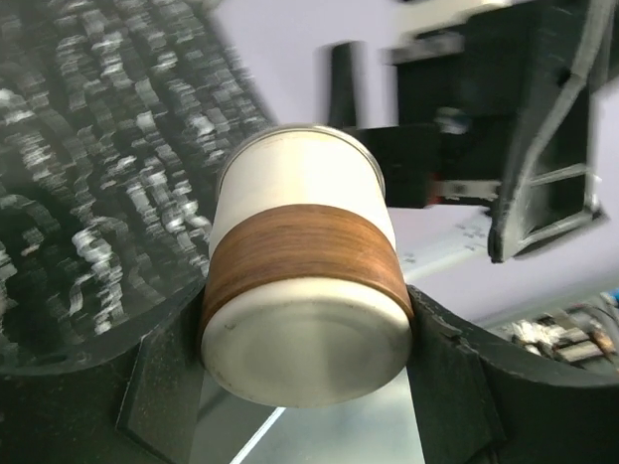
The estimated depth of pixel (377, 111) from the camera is 0.87 m.
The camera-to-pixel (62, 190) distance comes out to 0.46 m.
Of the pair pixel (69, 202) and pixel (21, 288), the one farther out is pixel (69, 202).
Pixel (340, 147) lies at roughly 0.15 m from the camera.
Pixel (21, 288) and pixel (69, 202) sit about 0.12 m from each other.
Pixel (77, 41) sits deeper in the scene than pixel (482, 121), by 0.36 m.
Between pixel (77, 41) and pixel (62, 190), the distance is 0.27 m.
